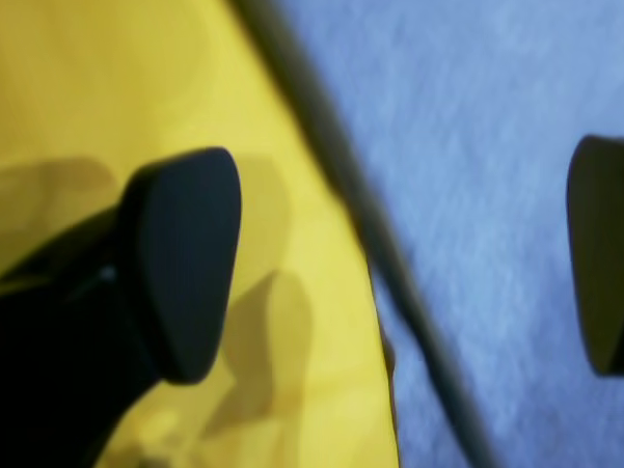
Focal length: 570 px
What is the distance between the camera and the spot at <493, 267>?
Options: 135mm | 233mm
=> 233mm
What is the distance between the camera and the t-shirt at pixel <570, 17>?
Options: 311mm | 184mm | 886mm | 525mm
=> 311mm
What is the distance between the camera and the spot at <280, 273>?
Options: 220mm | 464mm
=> 220mm
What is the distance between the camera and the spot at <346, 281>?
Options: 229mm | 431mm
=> 229mm
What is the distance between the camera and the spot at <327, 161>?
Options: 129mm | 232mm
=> 232mm
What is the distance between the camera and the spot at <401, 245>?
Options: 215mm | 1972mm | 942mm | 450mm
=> 215mm
